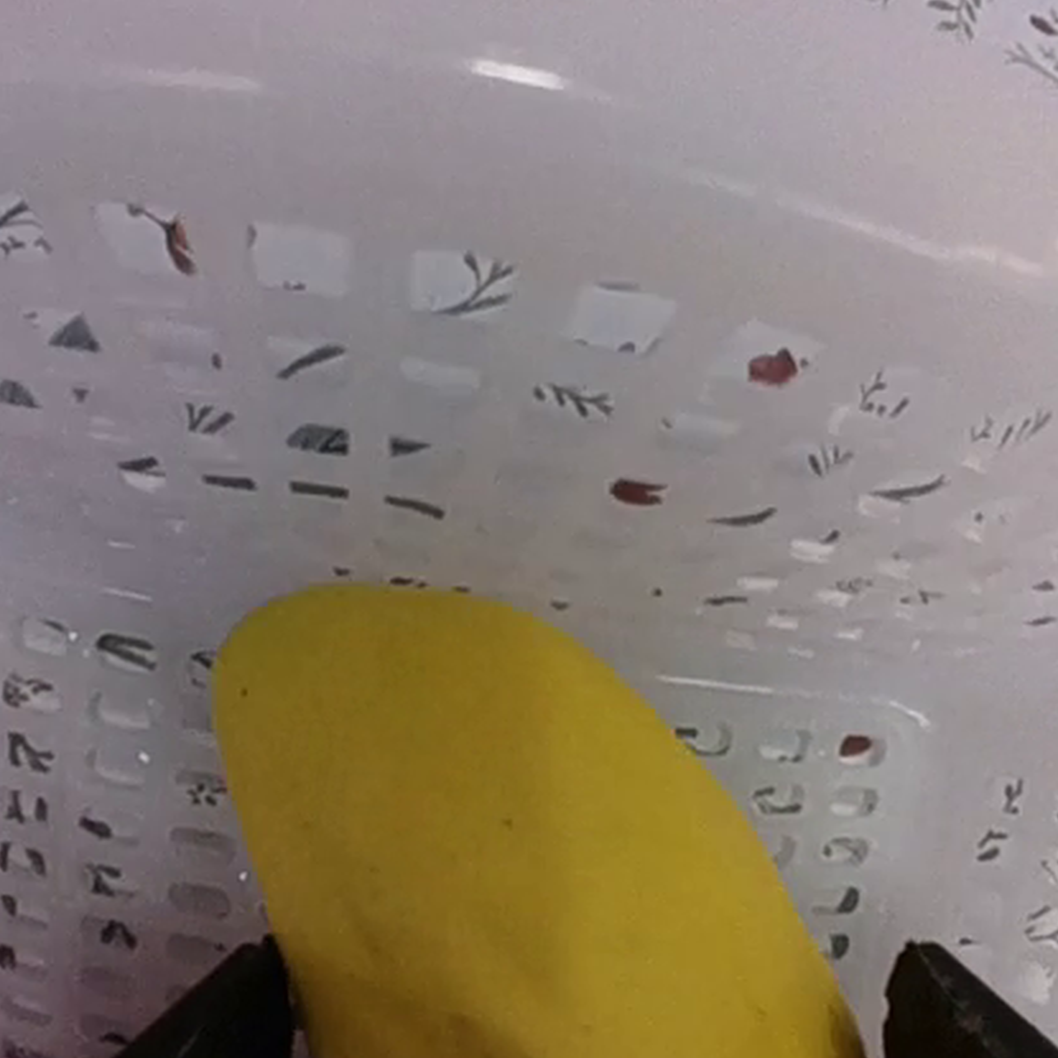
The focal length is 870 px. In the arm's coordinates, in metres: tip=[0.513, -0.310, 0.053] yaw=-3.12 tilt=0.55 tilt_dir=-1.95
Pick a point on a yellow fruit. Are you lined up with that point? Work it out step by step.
Yellow fruit: pixel (541, 898)
Where the gripper would land: (589, 994)
Offset right in the image ≈ -0.007 m
Offset up in the image ≈ 0.014 m
Image right, in the arm's axes = (cos(yaw), sin(yaw)) = (cos(-3.12), sin(-3.12)) = (-1.000, -0.022)
Image up, in the arm's axes = (-sin(yaw), cos(yaw)) = (0.022, -1.000)
Move = offset right × image right + offset up × image up = -0.007 × (-1.000, -0.022) + 0.014 × (0.022, -1.000) = (0.007, -0.014) m
Target = tip + move = (0.513, -0.310) + (0.007, -0.014) = (0.520, -0.324) m
Length of the move = √(0.007² + (-0.014)²) = 0.016 m
Lined up (within 0.02 m)? 0.016 < 0.02, so yes
